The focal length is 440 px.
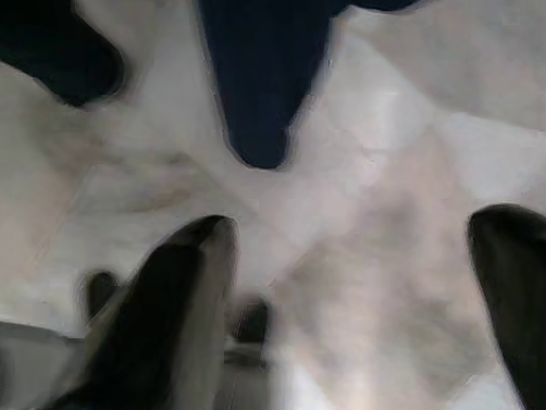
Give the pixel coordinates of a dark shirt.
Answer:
(265, 53)

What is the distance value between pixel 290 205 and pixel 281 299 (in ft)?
0.46

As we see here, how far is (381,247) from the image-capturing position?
645 millimetres

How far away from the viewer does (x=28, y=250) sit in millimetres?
695

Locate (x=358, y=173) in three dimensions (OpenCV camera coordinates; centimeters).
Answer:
(12.8, -4.7, 65.3)

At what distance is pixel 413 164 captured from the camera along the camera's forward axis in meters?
0.65

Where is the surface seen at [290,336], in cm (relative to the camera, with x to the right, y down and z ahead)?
(2.7, 19.5, 65.0)

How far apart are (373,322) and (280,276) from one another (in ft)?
0.50

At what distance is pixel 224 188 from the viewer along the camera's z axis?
2.190 ft

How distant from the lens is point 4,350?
0.37 meters

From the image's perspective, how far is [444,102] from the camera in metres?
0.65

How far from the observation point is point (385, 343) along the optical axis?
2.094 ft

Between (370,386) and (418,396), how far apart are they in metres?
0.07

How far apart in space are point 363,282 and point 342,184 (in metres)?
0.15

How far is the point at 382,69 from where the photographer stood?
65.7cm
